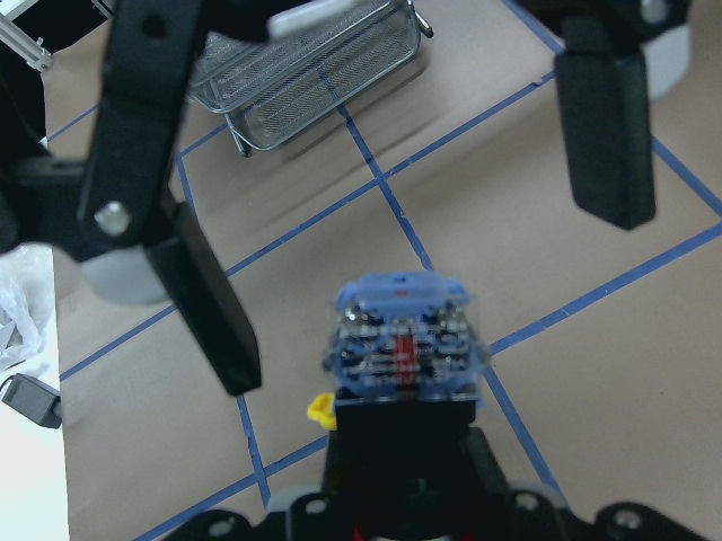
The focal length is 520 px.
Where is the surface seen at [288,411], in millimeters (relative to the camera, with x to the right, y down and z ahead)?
(-76, 139, 522)

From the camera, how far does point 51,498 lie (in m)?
0.631

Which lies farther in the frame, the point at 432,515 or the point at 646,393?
the point at 646,393

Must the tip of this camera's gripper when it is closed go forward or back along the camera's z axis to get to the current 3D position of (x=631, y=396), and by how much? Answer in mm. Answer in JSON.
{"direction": "forward", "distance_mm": 253}

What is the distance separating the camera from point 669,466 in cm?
38.5

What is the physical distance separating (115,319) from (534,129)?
552 mm

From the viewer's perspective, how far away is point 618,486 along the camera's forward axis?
39.2cm

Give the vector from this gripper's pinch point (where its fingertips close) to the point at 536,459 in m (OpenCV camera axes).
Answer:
(0.126, 0.093, 0.260)

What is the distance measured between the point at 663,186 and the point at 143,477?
59.2cm

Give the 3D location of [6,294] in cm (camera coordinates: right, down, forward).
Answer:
(-52.3, 3.2, 76.3)

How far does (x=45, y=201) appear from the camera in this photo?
0.089 m

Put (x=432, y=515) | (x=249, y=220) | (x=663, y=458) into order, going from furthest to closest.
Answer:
(x=249, y=220), (x=663, y=458), (x=432, y=515)

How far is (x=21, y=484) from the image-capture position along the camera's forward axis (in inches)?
26.27

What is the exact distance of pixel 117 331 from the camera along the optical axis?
2.160 feet

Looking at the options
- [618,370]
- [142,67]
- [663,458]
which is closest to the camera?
[142,67]

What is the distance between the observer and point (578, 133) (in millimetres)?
123

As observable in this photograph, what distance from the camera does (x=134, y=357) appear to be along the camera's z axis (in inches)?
24.80

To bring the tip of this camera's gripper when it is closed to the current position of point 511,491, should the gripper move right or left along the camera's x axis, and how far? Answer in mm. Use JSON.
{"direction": "right", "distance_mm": 21}

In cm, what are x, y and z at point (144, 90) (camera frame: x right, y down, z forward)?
(-3.2, -2.6, 7.5)

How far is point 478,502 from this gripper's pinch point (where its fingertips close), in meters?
0.040

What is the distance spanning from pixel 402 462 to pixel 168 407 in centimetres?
51.8

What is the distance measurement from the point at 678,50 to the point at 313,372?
1.533 feet

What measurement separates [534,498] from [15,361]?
2.805 ft

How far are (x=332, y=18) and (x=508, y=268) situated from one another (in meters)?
0.432

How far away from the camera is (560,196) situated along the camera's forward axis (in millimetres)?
506

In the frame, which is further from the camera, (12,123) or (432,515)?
(432,515)

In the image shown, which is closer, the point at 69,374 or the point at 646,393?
the point at 646,393
